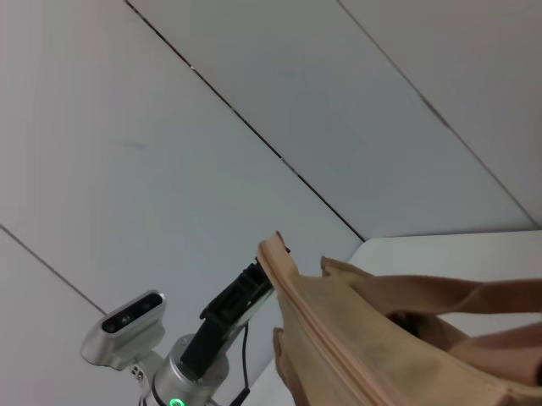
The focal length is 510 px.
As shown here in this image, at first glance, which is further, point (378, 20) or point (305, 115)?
point (305, 115)

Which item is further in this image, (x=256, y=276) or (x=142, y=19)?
(x=142, y=19)

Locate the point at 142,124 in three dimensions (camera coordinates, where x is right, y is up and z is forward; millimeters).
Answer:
(-227, 135, 870)

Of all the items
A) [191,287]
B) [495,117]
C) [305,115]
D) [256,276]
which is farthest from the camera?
[191,287]

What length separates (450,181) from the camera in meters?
0.655

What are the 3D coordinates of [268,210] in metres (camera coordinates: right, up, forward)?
(-0.014, -0.011, 0.935)

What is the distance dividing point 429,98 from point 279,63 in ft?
0.786

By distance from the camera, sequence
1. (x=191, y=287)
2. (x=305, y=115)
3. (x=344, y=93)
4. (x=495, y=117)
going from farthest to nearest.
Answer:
(x=191, y=287)
(x=305, y=115)
(x=344, y=93)
(x=495, y=117)

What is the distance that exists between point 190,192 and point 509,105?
0.546 meters

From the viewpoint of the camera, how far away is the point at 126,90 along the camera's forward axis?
2.838ft

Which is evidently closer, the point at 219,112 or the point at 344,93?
the point at 344,93

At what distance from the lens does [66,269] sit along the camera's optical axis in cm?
81.4

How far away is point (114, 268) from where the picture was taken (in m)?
0.838

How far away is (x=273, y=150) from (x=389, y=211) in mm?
250

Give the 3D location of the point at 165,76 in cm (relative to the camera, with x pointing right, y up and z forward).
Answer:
(-19.2, 22.1, 88.9)

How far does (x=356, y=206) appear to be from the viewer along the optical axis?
892 mm

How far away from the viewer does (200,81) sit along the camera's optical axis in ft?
2.983

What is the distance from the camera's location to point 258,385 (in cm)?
87.1

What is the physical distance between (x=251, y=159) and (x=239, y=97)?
113 mm

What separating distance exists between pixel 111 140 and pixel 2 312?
311mm

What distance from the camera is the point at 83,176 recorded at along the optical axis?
2.729 feet

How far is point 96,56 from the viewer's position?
0.852 meters

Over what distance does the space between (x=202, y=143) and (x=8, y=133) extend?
0.302 meters
